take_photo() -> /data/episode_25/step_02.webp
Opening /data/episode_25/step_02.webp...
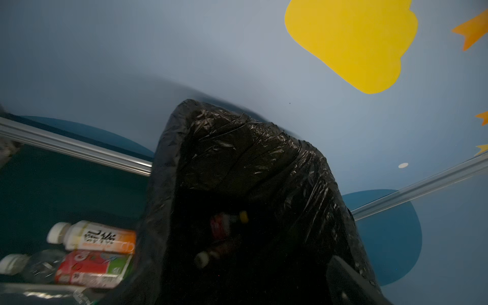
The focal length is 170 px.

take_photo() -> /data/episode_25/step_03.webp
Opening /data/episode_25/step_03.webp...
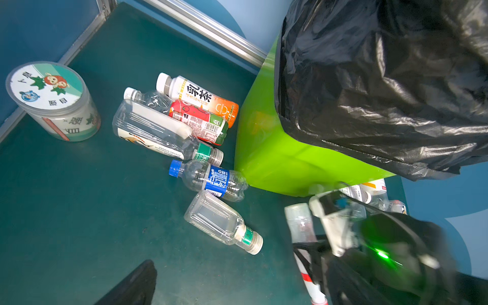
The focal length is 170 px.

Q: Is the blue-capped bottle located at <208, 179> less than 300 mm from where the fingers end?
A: yes
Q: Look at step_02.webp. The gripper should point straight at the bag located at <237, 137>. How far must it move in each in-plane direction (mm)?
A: 2 mm to the left and 1 mm up, then it's aligned.
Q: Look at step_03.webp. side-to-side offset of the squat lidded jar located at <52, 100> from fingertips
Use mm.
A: I'd say 262 mm to the left.
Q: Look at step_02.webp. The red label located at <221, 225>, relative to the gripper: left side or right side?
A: From what I can see, left.
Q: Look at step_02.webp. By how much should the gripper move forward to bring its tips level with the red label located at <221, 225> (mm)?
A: That'd be 279 mm.
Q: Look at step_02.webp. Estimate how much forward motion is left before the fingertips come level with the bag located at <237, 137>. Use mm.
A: About 206 mm along the axis.
